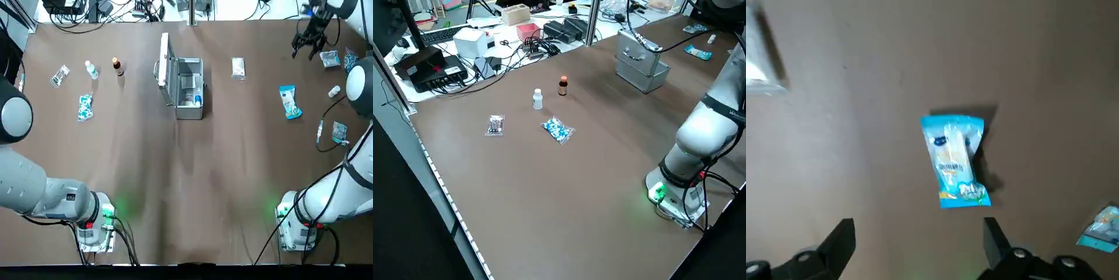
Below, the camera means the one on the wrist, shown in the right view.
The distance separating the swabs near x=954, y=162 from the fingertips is 206 mm.
